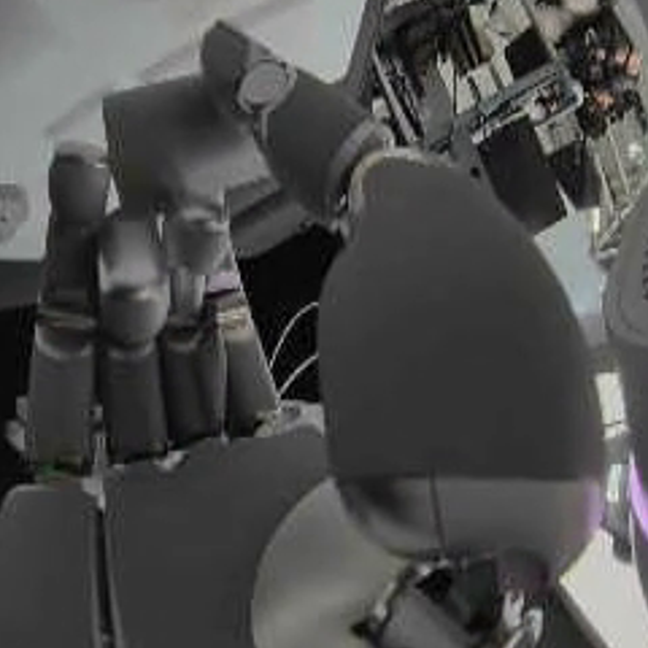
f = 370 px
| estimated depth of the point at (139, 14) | 127 millimetres |
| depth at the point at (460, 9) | 961 millimetres |
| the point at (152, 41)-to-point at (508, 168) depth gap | 943 millimetres |
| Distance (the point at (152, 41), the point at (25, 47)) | 67 millimetres |
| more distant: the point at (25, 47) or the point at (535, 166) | the point at (535, 166) |
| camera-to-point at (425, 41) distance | 1049 millimetres |
